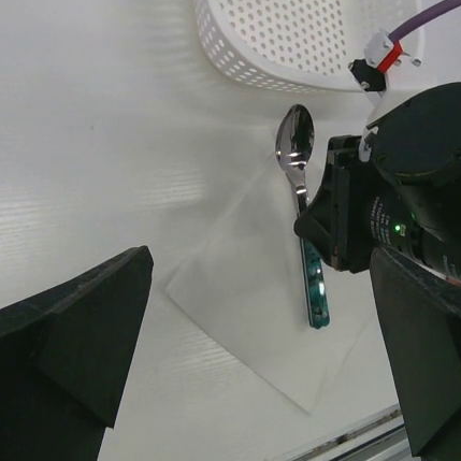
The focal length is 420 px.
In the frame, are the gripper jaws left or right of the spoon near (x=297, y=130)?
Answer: left
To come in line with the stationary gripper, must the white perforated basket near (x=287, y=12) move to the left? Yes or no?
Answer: yes
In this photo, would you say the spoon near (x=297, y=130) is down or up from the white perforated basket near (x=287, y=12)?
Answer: down
